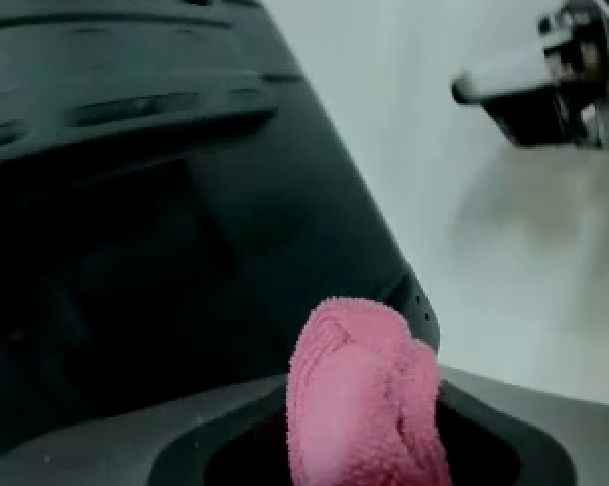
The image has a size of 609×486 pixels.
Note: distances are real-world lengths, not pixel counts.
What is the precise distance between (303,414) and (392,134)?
1.450 feet

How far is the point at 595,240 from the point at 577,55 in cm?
28.6

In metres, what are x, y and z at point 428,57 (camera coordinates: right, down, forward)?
(0.172, -0.268, 0.367)

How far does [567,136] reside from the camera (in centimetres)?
19.3

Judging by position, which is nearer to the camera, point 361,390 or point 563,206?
point 361,390

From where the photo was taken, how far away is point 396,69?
15.78 inches

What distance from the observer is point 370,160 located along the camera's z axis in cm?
47.3

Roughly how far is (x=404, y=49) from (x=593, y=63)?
29.7cm

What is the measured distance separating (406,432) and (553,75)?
0.254 m

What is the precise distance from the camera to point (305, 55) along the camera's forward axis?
46.8 cm

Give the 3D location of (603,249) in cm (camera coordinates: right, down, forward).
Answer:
(40.5, 1.5, 29.9)

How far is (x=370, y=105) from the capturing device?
0.443 meters

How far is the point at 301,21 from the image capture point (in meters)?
0.451

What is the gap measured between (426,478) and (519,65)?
0.868ft

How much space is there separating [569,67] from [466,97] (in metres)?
0.086

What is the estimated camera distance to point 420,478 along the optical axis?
0.216ft

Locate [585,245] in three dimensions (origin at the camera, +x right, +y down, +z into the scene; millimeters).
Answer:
(382, 9, 312)

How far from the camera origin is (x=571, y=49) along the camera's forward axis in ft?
0.486

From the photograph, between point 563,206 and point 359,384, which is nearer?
point 359,384

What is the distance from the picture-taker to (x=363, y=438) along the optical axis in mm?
66
